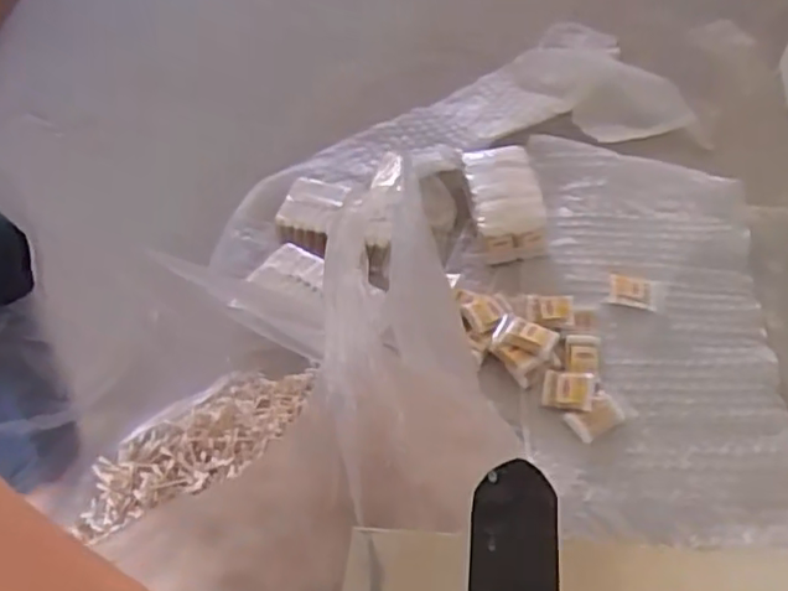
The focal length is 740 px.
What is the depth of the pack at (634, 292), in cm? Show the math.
Edge pixels: (609, 286), (657, 295)
Physical span ≈ 7.8 cm
Span in the image = √((657 - 609)² + (295 - 286)²) = 49 px
Distance from the camera = focal length × physical span / span in the image = 740 × 7.8 / 49 = 117.8 cm
